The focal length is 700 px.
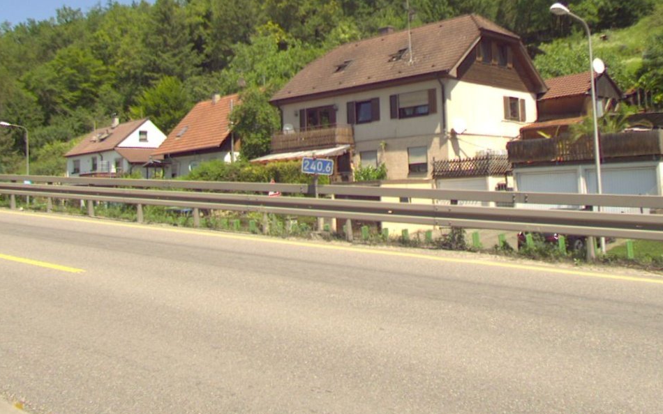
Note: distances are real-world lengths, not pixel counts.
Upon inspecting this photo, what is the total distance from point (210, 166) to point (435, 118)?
15.5 m

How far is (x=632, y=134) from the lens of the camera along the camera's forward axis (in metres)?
26.3

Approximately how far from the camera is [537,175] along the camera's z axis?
29.4m

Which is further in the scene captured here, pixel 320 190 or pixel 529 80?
pixel 529 80

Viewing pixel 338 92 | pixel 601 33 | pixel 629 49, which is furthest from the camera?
pixel 601 33

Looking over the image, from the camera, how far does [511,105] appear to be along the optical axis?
40.8 metres

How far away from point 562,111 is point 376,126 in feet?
35.6

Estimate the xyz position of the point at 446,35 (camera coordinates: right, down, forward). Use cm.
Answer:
(614, -888, 3665)

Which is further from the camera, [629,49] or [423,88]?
[629,49]

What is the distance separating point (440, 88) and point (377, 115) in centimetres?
409

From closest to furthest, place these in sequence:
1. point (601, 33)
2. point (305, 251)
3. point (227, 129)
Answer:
point (305, 251)
point (227, 129)
point (601, 33)

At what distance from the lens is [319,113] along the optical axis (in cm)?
3977

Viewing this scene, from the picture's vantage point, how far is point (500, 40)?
36323 millimetres

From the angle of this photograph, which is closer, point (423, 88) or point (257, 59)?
point (423, 88)

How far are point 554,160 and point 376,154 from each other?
10.5 metres

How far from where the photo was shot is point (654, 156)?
2663 centimetres

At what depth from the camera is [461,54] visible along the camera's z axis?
111 ft

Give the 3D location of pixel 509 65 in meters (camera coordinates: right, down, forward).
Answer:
(9.77, -7.58, 37.86)

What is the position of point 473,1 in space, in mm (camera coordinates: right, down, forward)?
(14080, -19753, 67641)

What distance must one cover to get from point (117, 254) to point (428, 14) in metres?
63.2

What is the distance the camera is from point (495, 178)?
3091 centimetres

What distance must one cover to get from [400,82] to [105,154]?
3702 centimetres

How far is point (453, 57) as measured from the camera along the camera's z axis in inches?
1342
